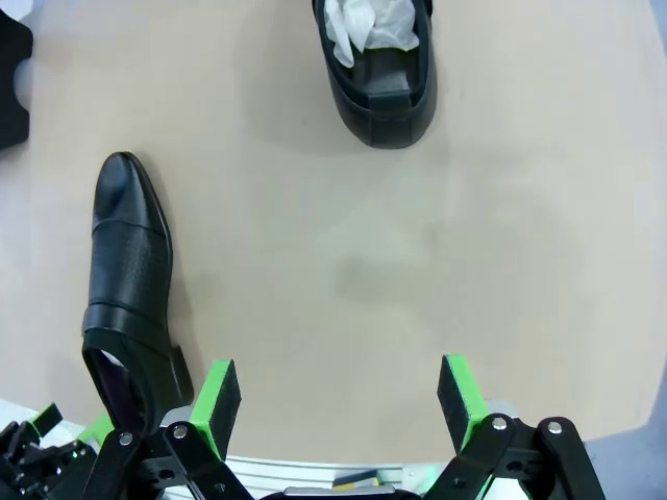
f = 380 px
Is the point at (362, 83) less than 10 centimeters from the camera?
No

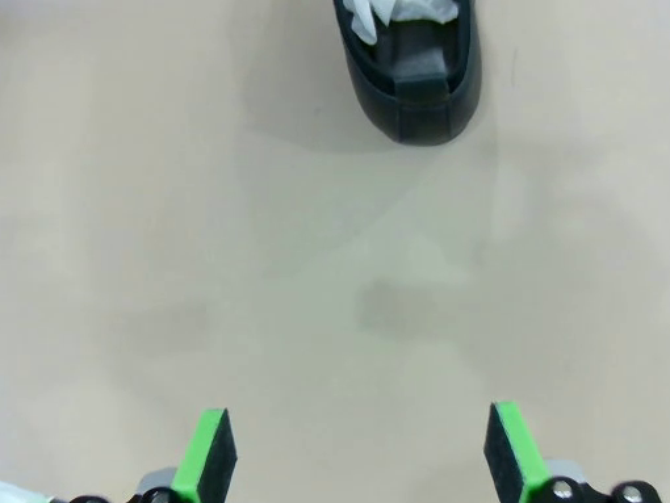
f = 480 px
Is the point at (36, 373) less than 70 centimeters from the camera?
Yes

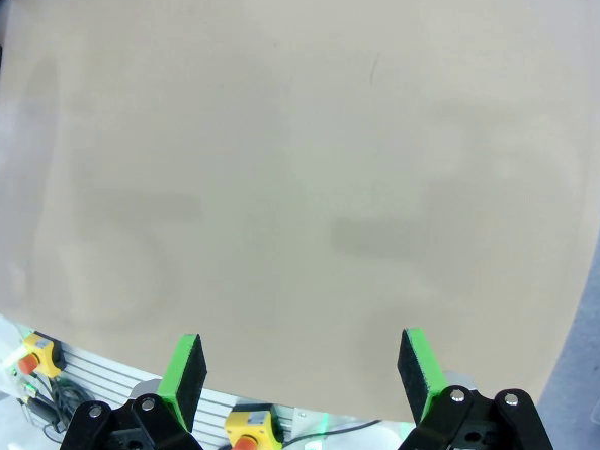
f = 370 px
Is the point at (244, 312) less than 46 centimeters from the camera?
Yes

